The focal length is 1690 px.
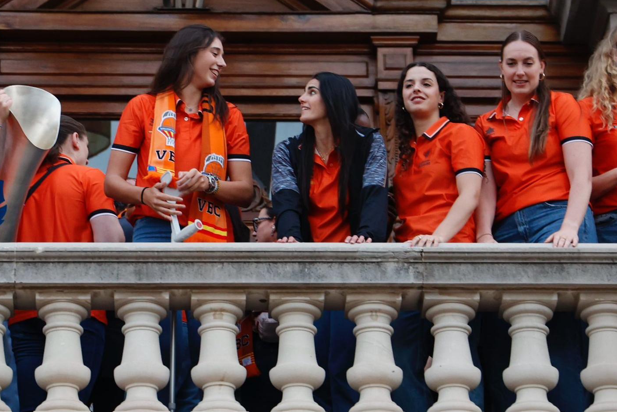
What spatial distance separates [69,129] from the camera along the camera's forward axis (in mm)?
8277

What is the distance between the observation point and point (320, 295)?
7.12 meters

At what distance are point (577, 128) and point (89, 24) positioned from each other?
13.6 ft

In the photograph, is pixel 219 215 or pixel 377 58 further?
pixel 377 58

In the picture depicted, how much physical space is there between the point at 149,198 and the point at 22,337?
853mm

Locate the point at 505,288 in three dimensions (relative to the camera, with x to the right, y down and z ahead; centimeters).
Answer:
(83, 35, 715)

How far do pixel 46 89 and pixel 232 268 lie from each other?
4.11 metres

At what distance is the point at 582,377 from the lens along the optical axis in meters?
7.07

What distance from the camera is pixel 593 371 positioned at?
23.0 feet

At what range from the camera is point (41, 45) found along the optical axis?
35.9 ft

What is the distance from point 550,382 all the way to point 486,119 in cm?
165

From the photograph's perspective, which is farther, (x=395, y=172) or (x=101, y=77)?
(x=101, y=77)

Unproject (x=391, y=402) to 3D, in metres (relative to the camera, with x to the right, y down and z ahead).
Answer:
(0.34, 0.81, 6.96)

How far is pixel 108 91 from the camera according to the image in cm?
1088

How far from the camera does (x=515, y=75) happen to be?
319 inches

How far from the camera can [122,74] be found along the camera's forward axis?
11.0 meters

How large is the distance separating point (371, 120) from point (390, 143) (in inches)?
13.8

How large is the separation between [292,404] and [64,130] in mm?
2118

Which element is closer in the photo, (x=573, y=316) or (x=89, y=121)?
(x=573, y=316)

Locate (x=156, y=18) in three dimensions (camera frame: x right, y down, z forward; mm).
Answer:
(-981, -1212, 10912)

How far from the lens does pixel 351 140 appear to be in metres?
8.01
